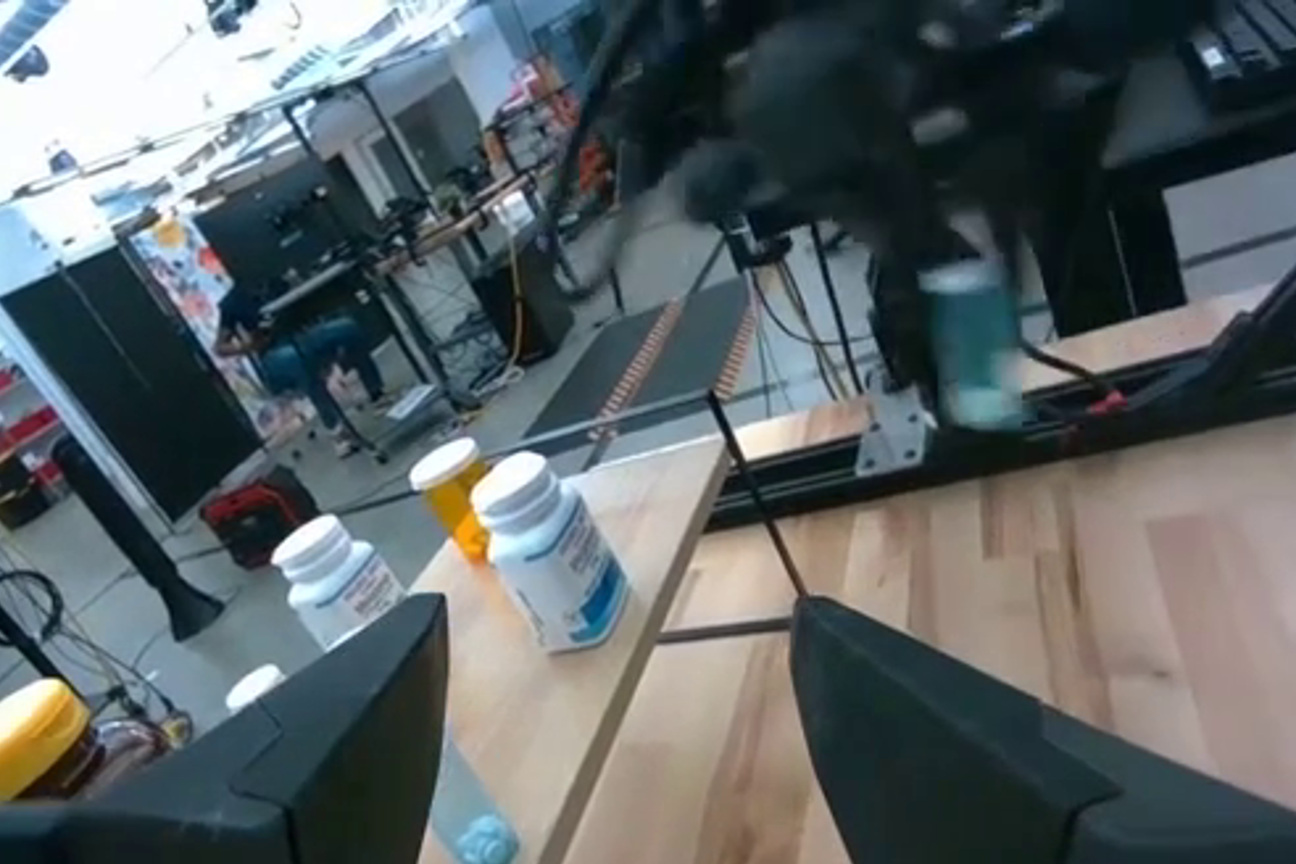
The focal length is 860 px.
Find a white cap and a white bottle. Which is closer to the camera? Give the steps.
White cap: at (451, 457), depth ~ 51.1 cm
White bottle: at (551, 557), depth ~ 37.0 cm
Depths: 37.0 < 51.1
Answer: white bottle
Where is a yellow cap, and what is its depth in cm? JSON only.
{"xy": [14, 741], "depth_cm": 25.1}
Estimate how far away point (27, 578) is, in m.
3.230
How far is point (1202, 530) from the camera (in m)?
0.464
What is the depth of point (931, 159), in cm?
27.2
